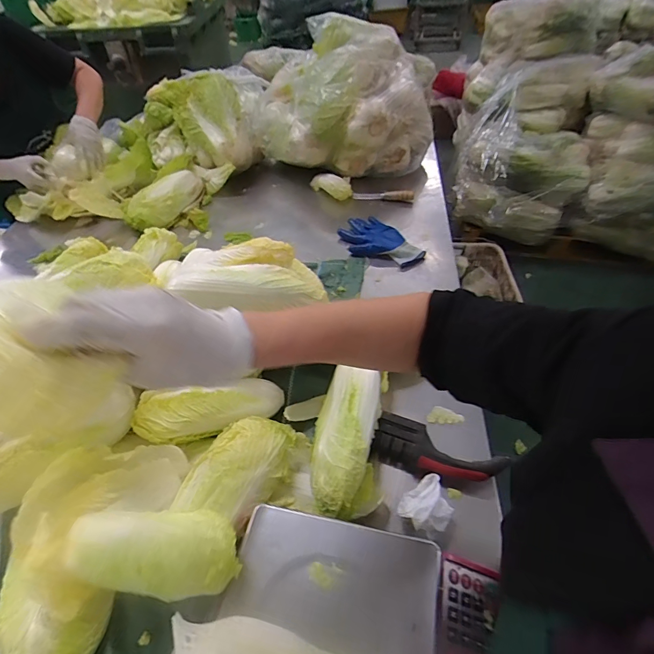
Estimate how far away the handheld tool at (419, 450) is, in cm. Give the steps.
Edge pixels: (377, 419), (506, 468)
Actual size across the line of sight: about 20.8 cm
Size in pixels = sqrt((506 - 377)^2 + (468 - 419)^2) = 138 px
Focal length: about 390 px
Depth = focal length * actual size / size in pixels = 390 * 20.8 / 138 = 58.8 cm
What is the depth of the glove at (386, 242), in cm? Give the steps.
Edge pixels: (338, 230), (425, 252)
Actual size across the line of sight: about 22.8 cm
Size in pixels = sqrt((425 - 338)^2 + (252 - 230)^2) = 90 px
Depth = focal length * actual size / size in pixels = 390 * 22.8 / 90 = 98.8 cm
